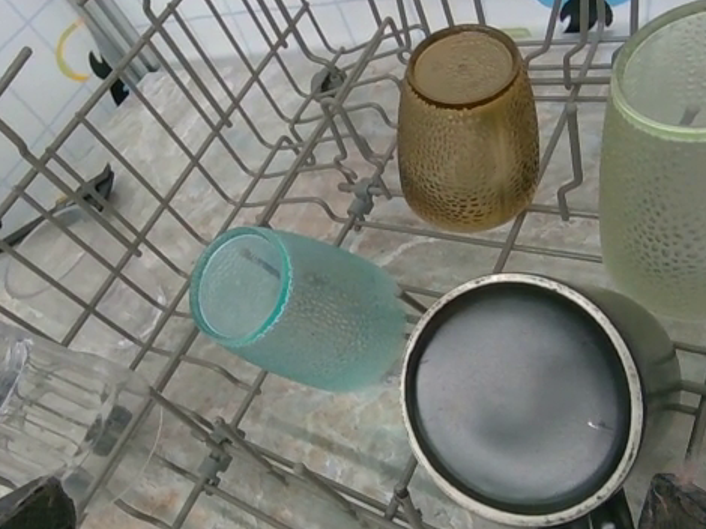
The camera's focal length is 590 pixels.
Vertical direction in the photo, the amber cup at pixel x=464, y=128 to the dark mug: down.
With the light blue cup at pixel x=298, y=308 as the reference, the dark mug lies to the right in the picture.
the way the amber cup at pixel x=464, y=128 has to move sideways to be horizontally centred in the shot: left.
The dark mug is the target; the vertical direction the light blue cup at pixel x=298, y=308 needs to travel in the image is down.
